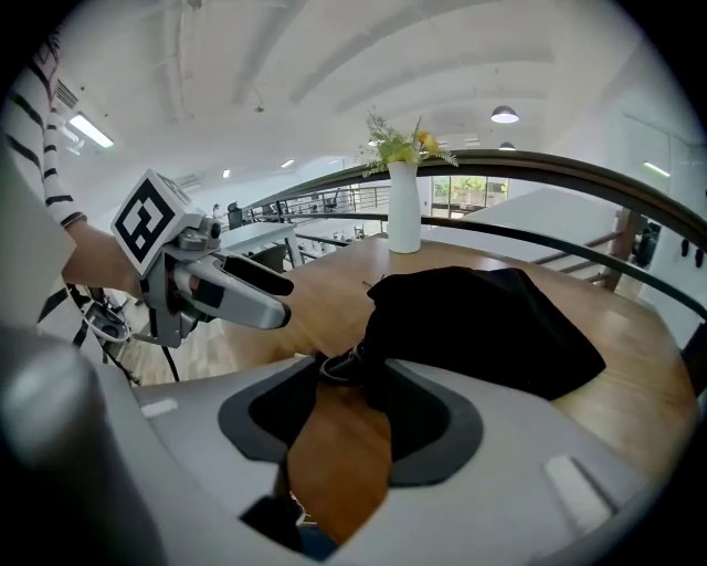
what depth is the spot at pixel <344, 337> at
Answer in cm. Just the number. 23.4
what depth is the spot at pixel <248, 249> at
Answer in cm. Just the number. 111.8
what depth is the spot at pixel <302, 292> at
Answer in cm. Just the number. 36.5
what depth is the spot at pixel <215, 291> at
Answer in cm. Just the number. 11.2
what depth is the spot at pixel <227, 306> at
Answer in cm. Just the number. 11.4
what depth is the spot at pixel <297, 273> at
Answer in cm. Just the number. 45.5
